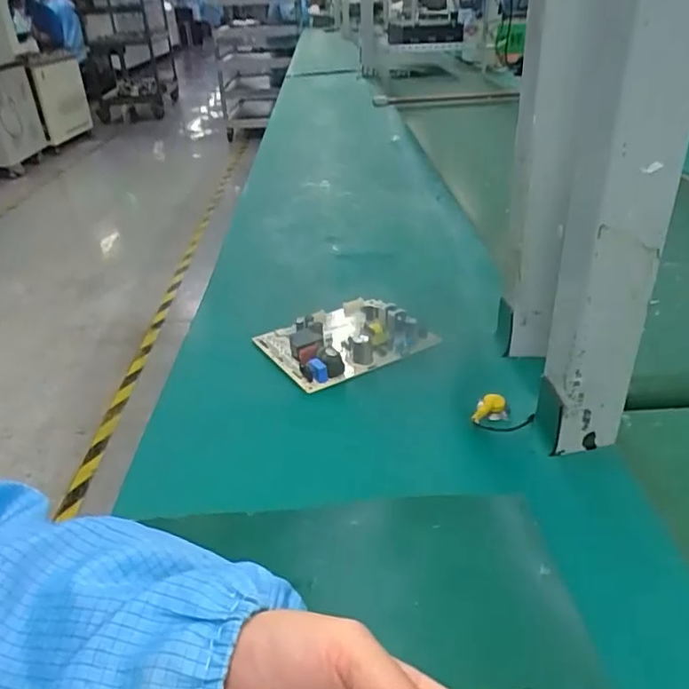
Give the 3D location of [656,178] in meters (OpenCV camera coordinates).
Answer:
(0.163, -0.087, 0.312)

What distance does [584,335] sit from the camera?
35.8cm

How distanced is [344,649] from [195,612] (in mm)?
67

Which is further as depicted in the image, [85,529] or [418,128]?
[418,128]

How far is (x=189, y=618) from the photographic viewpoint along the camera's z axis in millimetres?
239

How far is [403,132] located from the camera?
1.26 metres

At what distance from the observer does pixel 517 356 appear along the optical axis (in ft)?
1.67

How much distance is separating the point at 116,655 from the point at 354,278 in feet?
1.81

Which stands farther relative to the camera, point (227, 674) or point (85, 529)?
point (85, 529)

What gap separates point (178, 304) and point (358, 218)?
6.719ft

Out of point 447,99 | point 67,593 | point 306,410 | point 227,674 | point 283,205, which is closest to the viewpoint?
point 227,674

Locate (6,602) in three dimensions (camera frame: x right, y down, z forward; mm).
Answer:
(-149, 114, 264)

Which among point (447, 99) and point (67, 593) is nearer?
point (67, 593)

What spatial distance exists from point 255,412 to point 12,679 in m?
0.29

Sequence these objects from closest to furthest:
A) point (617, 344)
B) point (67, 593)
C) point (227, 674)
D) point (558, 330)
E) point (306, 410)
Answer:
1. point (227, 674)
2. point (67, 593)
3. point (617, 344)
4. point (558, 330)
5. point (306, 410)

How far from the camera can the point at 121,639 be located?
0.781ft

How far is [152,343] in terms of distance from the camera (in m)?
2.12

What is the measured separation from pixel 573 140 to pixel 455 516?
2.092 ft

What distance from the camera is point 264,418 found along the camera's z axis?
20.07 inches

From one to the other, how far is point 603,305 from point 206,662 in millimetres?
276

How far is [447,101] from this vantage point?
166.1 centimetres

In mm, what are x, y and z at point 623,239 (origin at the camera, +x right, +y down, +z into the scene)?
(152, -57, 325)

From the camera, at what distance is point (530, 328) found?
1.660 feet
